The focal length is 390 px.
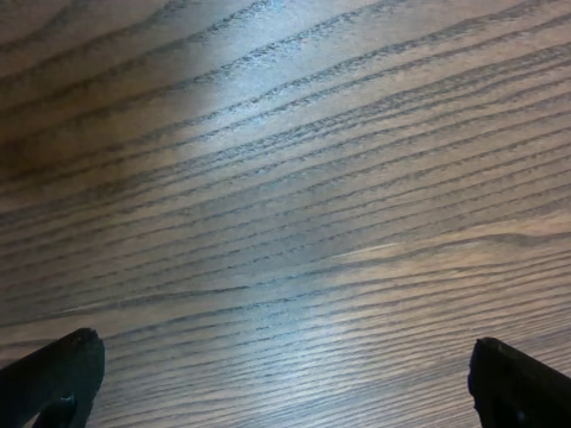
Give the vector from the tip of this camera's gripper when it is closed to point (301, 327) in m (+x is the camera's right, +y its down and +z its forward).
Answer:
(0.007, 0.015, 0.072)

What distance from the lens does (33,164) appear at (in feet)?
0.40

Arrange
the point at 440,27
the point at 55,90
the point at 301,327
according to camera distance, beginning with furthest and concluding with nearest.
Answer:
the point at 301,327 → the point at 440,27 → the point at 55,90

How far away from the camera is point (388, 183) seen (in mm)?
155

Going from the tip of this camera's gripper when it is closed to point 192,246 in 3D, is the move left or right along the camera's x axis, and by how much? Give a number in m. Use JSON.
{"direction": "left", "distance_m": 0.034}

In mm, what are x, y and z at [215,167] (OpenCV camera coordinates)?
(-24, -16, 136)

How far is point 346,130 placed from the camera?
144 mm

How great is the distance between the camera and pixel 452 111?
15.2cm

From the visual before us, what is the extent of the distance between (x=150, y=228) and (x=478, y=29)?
142mm

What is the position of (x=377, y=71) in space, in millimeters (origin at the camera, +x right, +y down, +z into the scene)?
(33, -52, 140)

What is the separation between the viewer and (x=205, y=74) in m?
0.13

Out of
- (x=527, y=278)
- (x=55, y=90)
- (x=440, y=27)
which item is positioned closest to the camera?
(x=55, y=90)

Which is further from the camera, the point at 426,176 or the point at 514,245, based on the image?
the point at 514,245

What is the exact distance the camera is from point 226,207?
14.2 cm

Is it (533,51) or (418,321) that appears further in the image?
(418,321)

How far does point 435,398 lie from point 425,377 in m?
0.02

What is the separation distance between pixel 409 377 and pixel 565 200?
0.11 m

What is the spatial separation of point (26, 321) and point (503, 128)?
199 millimetres

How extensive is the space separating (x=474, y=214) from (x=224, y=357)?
125 millimetres

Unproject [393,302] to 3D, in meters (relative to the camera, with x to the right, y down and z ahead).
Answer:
(0.049, 0.040, 0.175)

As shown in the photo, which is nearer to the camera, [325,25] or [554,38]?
[325,25]

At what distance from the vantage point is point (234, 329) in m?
0.16

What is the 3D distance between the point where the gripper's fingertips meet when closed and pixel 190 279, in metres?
0.06

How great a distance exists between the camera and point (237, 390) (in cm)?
16.9

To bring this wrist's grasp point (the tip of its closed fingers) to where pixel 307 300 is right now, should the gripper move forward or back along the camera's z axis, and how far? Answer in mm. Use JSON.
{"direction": "forward", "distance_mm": 68}

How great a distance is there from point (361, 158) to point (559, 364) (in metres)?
0.18

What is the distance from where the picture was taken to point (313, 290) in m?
0.16
